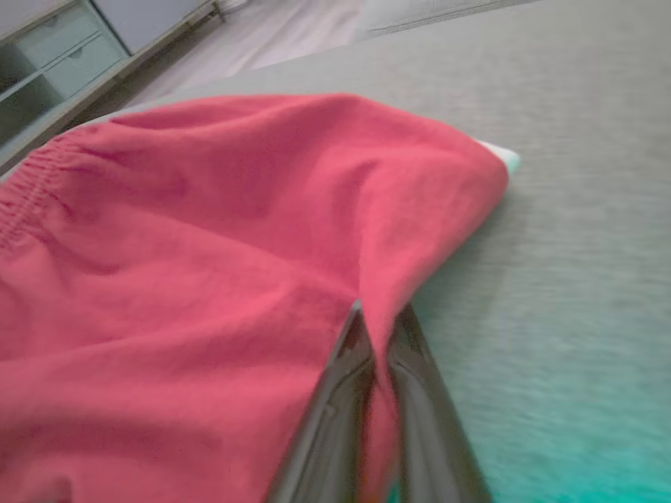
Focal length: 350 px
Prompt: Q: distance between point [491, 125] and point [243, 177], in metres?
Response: Best guess: 0.098 meters.

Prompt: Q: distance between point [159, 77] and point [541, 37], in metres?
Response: Best guess: 2.546 meters.

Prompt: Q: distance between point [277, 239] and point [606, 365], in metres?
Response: Best guess: 0.101 meters.

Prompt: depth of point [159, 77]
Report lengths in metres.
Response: Somewhere near 2.248 meters.

